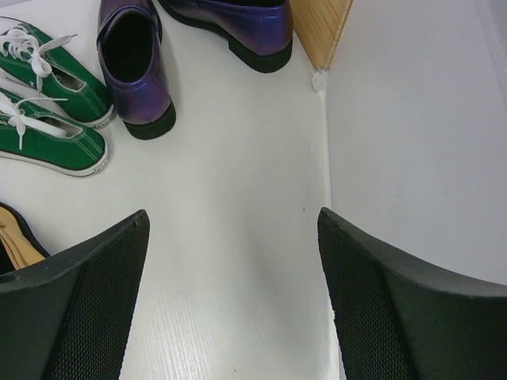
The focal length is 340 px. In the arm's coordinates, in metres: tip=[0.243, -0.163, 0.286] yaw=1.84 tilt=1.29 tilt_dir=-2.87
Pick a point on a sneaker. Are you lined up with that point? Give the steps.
Sneaker: at (1, 124)
Going straight down, the gripper lands at: (235, 283)
Error right in the image ≈ -0.294 m
Error up in the image ≈ 0.187 m
Image right, in the arm's axes = (cos(yaw), sin(yaw)) = (cos(1.84), sin(1.84)) = (-0.266, 0.964)
Image up, in the arm's axes = (-sin(yaw), cos(yaw)) = (-0.964, -0.266)
Move = error right × image right + error up × image up = -0.294 × (-0.266, 0.964) + 0.187 × (-0.964, -0.266) = (-0.102, -0.333) m
Goal = tip + move = (0.243, -0.163) + (-0.102, -0.333) = (0.141, -0.496) m
Length of the move = √((-0.102)² + (-0.333)²) = 0.348 m
Lined up (within 0.02 m)? 0.348 ≥ 0.02, so no
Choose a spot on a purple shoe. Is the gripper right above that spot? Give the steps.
Purple shoe: at (130, 28)
Going straight down, the gripper lands at: (235, 283)
Error right in the image ≈ -0.136 m
Error up in the image ≈ 0.311 m
Image right, in the arm's axes = (cos(yaw), sin(yaw)) = (cos(1.84), sin(1.84)) = (-0.266, 0.964)
Image up, in the arm's axes = (-sin(yaw), cos(yaw)) = (-0.964, -0.266)
Move = error right × image right + error up × image up = -0.136 × (-0.266, 0.964) + 0.311 × (-0.964, -0.266) = (-0.264, -0.214) m
Goal = tip + move = (0.243, -0.163) + (-0.264, -0.214) = (-0.021, -0.377) m
Length of the move = √((-0.264)² + (-0.214)²) = 0.340 m
Lined up (within 0.02 m)? 0.340 ≥ 0.02, so no
